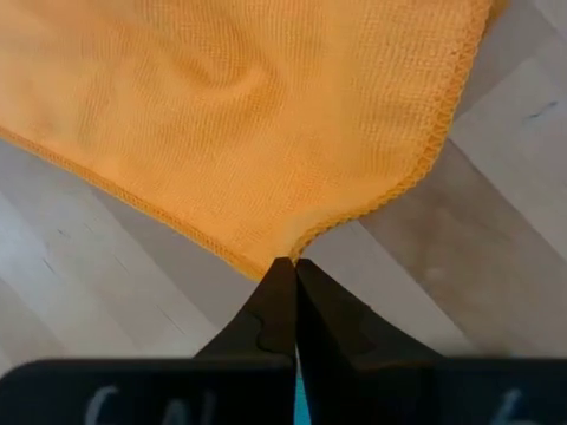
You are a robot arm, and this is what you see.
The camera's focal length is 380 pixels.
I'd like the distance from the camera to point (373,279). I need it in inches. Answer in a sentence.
Measured from the camera, point (373,279) is 6.4 in away.
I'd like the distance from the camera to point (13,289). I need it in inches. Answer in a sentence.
Measured from the camera, point (13,289) is 8.8 in away.
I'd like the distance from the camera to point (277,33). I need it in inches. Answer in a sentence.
Measured from the camera, point (277,33) is 5.7 in away.
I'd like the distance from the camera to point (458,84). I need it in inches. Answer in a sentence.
Measured from the camera, point (458,84) is 4.8 in away.
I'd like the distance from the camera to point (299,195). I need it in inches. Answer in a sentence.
Measured from the camera, point (299,195) is 6.1 in away.
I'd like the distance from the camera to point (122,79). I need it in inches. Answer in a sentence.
Measured from the camera, point (122,79) is 6.7 in away.
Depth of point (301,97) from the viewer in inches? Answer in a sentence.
In this image, the depth of point (301,97) is roughly 6.0 in.
